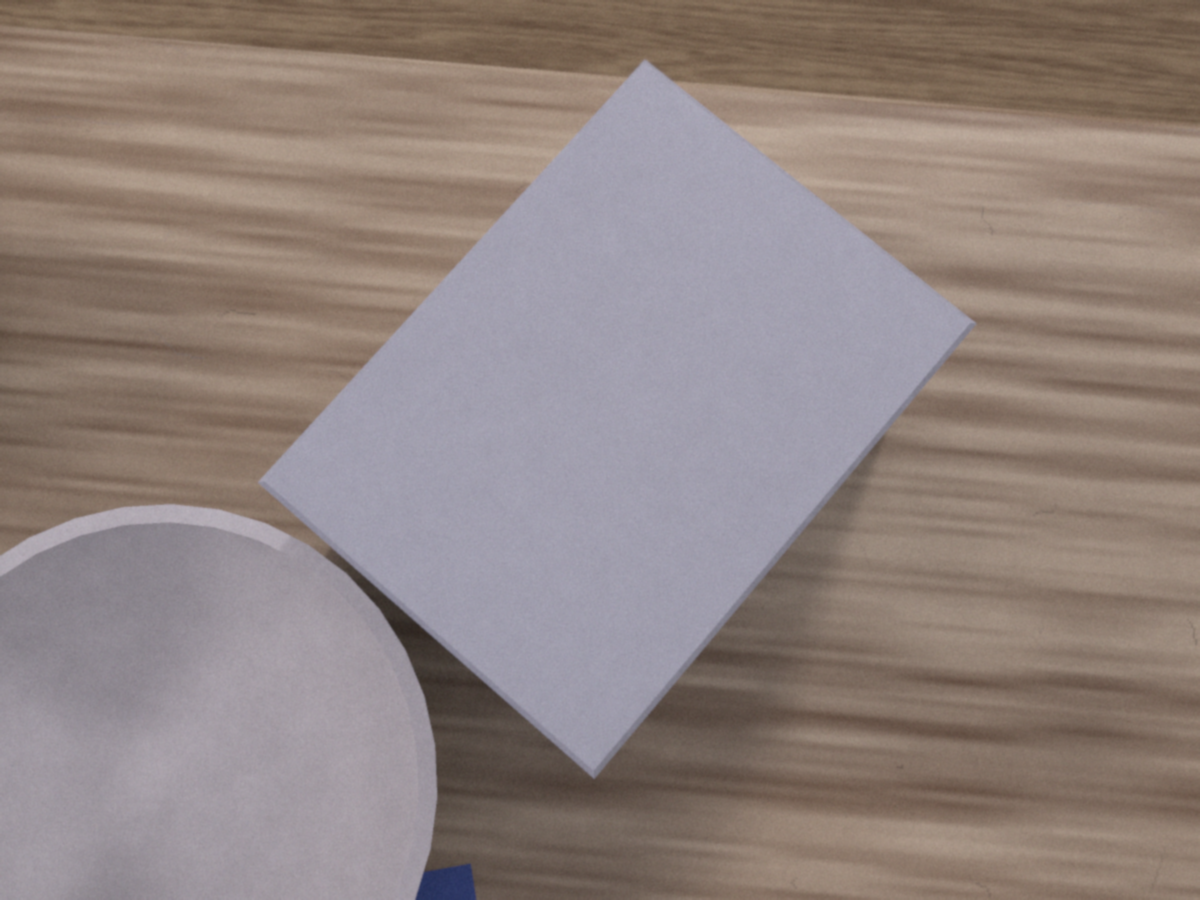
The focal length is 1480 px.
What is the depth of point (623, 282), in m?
0.218
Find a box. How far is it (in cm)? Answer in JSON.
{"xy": [617, 414], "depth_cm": 21.4}
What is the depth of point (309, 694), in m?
0.266
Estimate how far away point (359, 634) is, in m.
0.252
